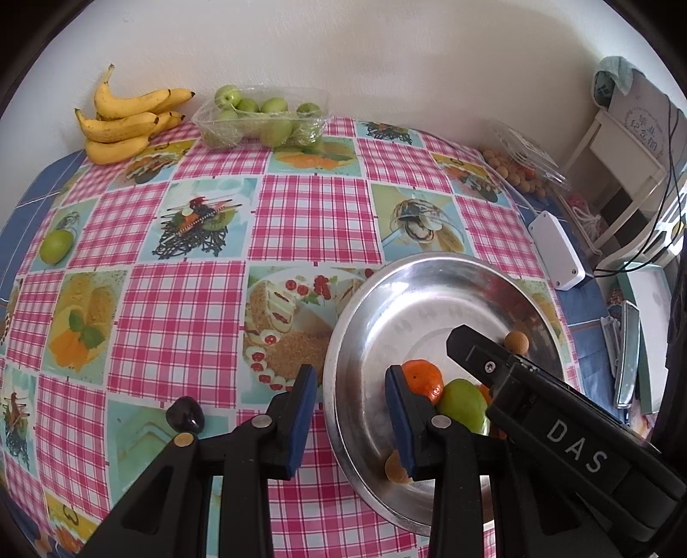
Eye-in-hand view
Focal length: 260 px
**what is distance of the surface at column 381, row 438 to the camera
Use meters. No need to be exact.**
roughly 0.17 m

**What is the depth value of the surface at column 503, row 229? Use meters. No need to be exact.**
roughly 0.31 m

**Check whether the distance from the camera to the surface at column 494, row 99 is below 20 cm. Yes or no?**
no

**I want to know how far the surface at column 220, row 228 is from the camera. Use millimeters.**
roughly 226 mm

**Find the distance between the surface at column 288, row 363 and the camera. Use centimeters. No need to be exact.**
roughly 18 cm

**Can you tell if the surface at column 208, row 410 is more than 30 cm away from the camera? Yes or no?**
no

